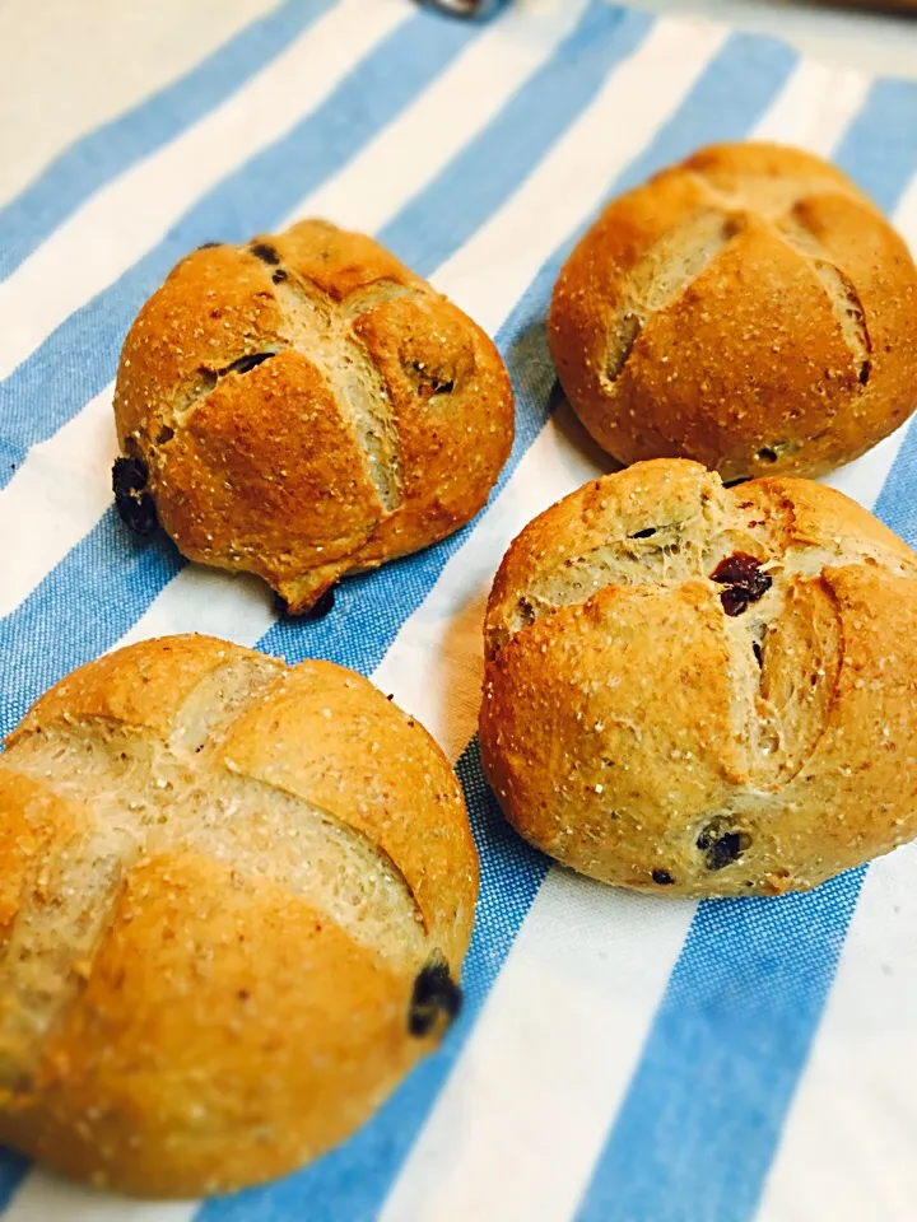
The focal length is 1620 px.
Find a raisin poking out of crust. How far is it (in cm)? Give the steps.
Pixel: (433, 998)
Endpoints: (420, 1036), (445, 961)
Apparent span = √((445 - 420)² + (1036 - 961)²) = 79 px
True span ≈ 1.4 cm
Depth = focal length · true span / apparent span = 1620 · 1.4 / 79 = 28.7 cm
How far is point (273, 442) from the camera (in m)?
0.338
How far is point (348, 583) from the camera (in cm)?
36.3
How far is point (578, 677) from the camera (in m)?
0.310
